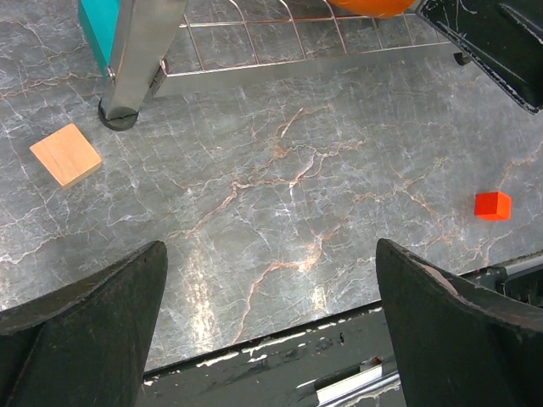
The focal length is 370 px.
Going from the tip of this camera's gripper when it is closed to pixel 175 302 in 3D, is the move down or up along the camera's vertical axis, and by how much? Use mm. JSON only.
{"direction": "down", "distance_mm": 45}

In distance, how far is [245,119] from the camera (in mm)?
275

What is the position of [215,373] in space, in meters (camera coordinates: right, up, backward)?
(-0.038, -0.114, -0.245)

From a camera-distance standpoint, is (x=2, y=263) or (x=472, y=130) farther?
(x=472, y=130)

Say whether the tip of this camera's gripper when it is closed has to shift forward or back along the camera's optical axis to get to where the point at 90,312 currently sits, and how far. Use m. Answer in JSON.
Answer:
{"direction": "back", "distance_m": 0.063}

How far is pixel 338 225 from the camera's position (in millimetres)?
308

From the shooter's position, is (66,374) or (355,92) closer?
(66,374)

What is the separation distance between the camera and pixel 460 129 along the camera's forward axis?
40.3 centimetres

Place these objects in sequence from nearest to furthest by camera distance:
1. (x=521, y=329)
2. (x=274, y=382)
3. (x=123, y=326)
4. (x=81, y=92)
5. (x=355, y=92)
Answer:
(x=521, y=329), (x=123, y=326), (x=81, y=92), (x=274, y=382), (x=355, y=92)

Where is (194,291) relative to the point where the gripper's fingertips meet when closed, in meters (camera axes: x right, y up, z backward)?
(-0.051, -0.040, -0.096)

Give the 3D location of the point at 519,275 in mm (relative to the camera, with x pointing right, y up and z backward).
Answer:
(291, -85, -424)

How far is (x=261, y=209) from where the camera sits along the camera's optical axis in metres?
0.275

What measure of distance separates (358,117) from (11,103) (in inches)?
10.13

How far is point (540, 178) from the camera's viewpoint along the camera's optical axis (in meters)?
0.480

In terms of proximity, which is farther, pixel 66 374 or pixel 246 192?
pixel 246 192

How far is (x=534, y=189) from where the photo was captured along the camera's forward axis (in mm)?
470

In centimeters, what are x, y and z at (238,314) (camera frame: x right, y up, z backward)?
(-2.3, -7.8, -25.8)

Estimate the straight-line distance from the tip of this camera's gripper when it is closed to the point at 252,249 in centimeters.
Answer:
12.1

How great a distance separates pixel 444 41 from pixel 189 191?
1.100 ft

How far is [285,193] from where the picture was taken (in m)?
0.286

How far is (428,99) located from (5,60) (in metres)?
0.359

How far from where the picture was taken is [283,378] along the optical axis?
0.886 ft

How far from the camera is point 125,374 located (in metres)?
0.107

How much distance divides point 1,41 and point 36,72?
2.2 cm

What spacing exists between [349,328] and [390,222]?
10.4cm

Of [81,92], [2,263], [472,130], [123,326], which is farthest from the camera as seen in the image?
[472,130]

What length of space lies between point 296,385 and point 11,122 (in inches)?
10.04
